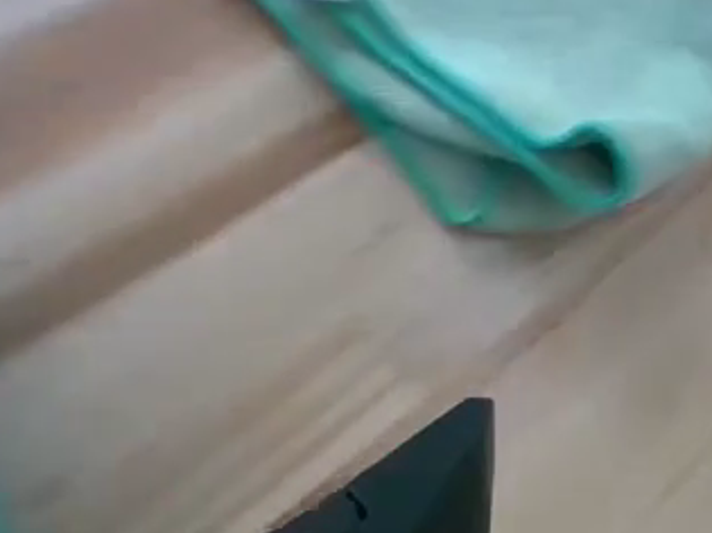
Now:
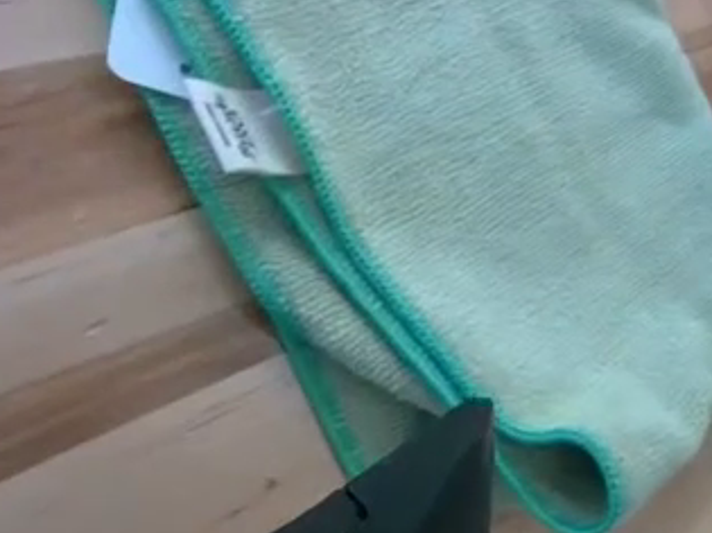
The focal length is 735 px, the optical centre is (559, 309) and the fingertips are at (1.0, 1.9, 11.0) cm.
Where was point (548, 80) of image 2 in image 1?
out of view
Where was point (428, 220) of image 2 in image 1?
[458, 14]
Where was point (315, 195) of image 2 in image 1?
[370, 13]
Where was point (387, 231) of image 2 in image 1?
[428, 27]
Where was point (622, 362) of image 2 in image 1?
[632, 87]
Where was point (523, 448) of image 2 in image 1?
[555, 153]
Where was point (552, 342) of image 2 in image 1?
[572, 80]
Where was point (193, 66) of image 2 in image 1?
out of view
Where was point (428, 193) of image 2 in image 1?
out of view
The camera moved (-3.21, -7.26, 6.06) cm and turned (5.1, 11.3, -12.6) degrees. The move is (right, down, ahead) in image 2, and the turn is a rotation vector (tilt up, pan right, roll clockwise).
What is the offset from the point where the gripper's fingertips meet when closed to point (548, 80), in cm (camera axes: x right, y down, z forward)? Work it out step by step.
In image 1: out of view, so can't triangulate
Estimated depth ≈ 24.9 cm
Right of the camera = (x - centre x) · depth / focal length = (548 - 559) · 24.9 / 735 = -0.4 cm
Down from the camera = (y - centre y) · depth / focal length = (80 - 309) · 24.9 / 735 = -7.8 cm
From the fingertips = (right, down, depth) - fingertips = (-0.4, -7.8, 24.9) - (1.0, 1.9, 11.0) = (-1.4, -9.7, 13.9) cm
Would closing now pinch that exact spot? no
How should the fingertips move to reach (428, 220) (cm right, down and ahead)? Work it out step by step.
In image 1: (458, 14)
Lens distortion: small
Corrected for the turn = (458, 14) rotated by (-5.1, -11.3, 12.6) degrees = (373, 47)
Disparity in y = 47 - 220 = -173 px
Pixels from centre = 47 - 309 = -262 px
Depth = (focal length · move down - pixels from centre · move ahead) / disparity = (735 · (-7.26) - (-262) · 6.06) / (-173) = (-5336.1 - (-1587.72)) / (-173) = -3748.38 / (-173) = 21.7 cm
Right of the camera = (x - centre x) · depth / focal length = (428 - 559) · 21.7 / 735 = -3.9 cm
Down from the camera = (y - centre y) · depth / focal length = (220 - 309) · 21.7 / 735 = -2.6 cm
From the fingertips = (right, down, depth) - fingertips = (-3.9, -2.6, 21.7) - (1.0, 1.9, 11.0) = (-4.9, -4.5, 10.7) cm
Would closing now pinch that exact spot? no
